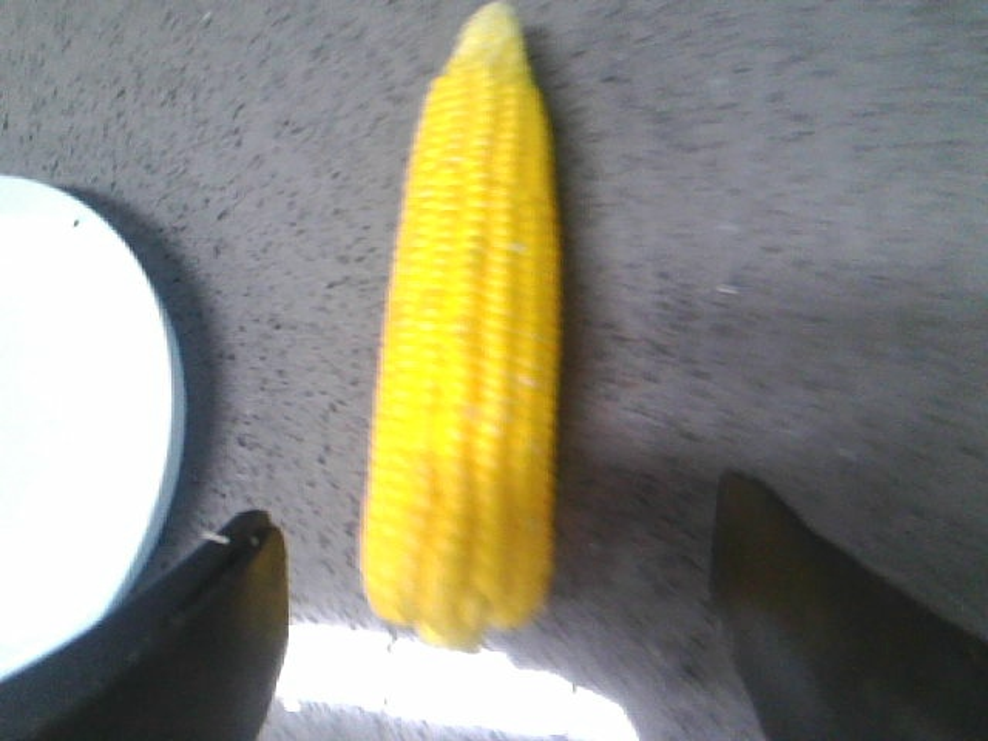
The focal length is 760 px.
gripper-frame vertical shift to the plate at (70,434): down: 0.045 meters
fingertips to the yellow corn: left: 0.010 meters; up: 0.009 meters; forward: 0.082 meters
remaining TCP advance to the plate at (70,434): 0.132 meters
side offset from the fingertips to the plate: left: 0.144 meters
